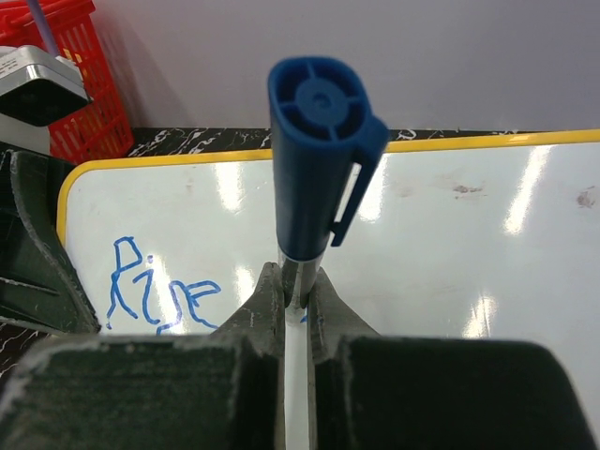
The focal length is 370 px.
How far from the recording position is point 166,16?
1.817ft

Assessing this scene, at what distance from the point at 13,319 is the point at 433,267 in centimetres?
23.5

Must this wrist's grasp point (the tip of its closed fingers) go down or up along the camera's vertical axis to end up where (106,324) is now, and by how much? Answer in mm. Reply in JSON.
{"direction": "down", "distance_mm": 38}

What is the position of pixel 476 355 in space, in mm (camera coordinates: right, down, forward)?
(16, 12, 34)

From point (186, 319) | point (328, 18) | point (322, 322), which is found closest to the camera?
point (322, 322)

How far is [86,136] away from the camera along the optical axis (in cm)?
56.7

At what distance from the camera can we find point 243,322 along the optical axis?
0.091 meters

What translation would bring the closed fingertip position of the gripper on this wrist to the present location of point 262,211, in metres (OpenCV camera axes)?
(-0.020, -0.029, 0.052)

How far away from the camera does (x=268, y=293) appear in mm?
111

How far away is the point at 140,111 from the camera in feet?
2.333

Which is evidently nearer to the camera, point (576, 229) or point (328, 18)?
point (576, 229)

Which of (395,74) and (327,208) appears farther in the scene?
(395,74)

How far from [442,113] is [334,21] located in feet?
0.682

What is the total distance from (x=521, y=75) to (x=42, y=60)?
20.71 inches

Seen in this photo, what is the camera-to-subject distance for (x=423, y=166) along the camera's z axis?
18.3 centimetres

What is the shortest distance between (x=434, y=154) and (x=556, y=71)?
0.417 metres

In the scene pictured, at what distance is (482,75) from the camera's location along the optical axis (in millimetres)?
494

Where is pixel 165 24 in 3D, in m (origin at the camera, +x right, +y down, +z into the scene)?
(-0.215, -0.317, 0.565)

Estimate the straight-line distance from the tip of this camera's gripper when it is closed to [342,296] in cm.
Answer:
4.6

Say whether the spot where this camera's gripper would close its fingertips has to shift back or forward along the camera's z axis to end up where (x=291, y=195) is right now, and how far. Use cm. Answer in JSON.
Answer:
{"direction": "back", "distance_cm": 8.9}

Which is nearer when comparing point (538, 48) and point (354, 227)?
point (354, 227)

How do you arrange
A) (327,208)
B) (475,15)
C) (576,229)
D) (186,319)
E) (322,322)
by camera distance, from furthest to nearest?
(475,15)
(186,319)
(576,229)
(322,322)
(327,208)

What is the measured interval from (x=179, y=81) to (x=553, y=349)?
655 millimetres

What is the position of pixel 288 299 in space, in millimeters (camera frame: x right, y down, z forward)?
(-5, 24, 123)

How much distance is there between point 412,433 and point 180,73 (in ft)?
2.275

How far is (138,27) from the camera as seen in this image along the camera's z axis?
581 millimetres

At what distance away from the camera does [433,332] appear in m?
0.175
